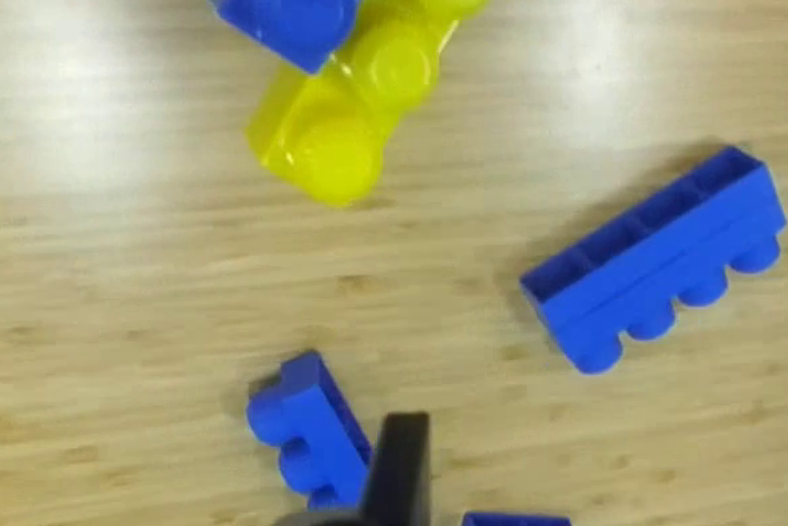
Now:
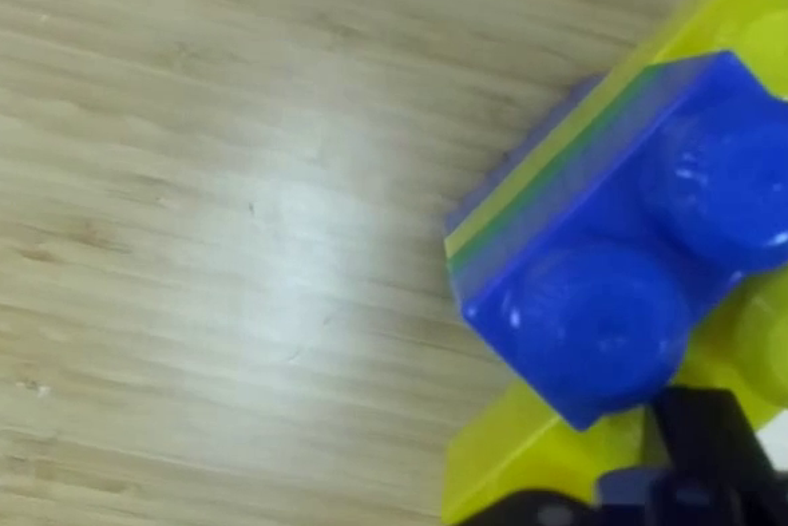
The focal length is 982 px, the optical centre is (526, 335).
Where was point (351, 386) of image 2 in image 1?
[165, 96]
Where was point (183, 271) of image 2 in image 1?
[5, 39]
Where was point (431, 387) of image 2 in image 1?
[228, 80]
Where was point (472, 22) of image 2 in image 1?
out of view
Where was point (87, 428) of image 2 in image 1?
out of view
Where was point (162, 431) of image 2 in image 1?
[39, 169]
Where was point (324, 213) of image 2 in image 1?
out of view
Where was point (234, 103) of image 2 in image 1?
out of view
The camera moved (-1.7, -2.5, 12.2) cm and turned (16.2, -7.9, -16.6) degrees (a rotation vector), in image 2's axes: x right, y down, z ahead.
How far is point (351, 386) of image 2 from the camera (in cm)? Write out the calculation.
Match in image 1: (165, 96)
Lens distortion: small
Corrected for the turn = (165, 96) rotated by (-16.2, 7.9, 16.6) degrees = (360, 311)
Shift in y = 311 - 386 = -75 px
Pixels from centre = 311 - 335 = -24 px
Depth = (focal length × move down - pixels from centre × move ahead) / shift = (982 × (-2.5) - (-24) × 12.2) / (-75) = (-2455 - (-292.8)) / (-75) = -2162.2 / (-75) = 28.8 cm
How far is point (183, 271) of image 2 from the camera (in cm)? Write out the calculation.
Match in image 1: (5, 39)
Lens distortion: small
Corrected for the turn = (5, 39) rotated by (-16.2, 7.9, 16.6) degrees = (246, 228)
Shift in x = 246 - 183 = 63 px
Pixels from centre = 246 - 526 = -280 px
Depth = (focal length × move right - pixels from centre × move ahead) / shift = (982 × (-1.7) - (-280) × 12.2) / 63 = (-1669.4 - (-3416)) / 63 = 1746.6 / 63 = 27.7 cm
